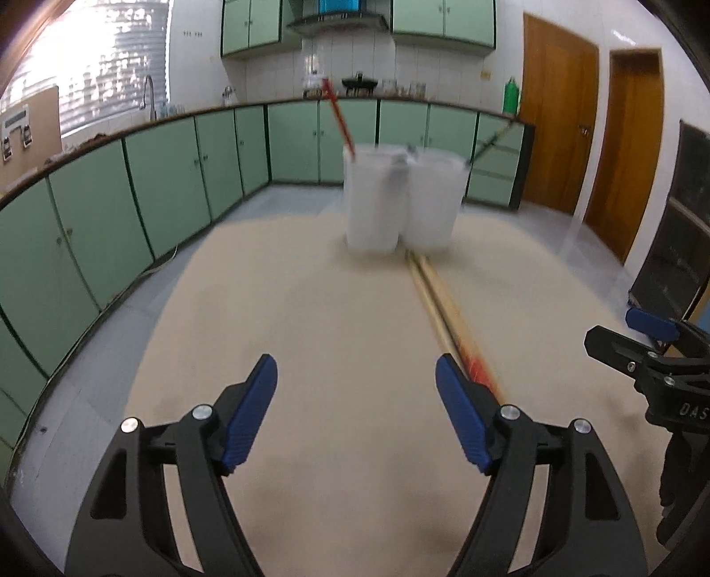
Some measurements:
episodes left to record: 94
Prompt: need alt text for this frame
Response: Wrist camera view of a gripper over a beige table with chopsticks and a white utensil holder, in a kitchen with green cabinets.

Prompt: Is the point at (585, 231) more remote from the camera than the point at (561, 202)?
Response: no

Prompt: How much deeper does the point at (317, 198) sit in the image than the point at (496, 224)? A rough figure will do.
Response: 1518 millimeters

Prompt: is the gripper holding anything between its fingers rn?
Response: No, there's nothing held between the fingers.

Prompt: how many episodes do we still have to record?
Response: There are 94 episodes left to record.

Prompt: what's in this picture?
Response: A kitchen with green cabinets and wooden doors, seen past black and blue gripper fingers, with sticks and a white holder on a beige table.

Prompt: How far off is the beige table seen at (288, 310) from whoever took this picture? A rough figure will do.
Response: 258 millimeters

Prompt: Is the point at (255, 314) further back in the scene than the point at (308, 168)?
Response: no

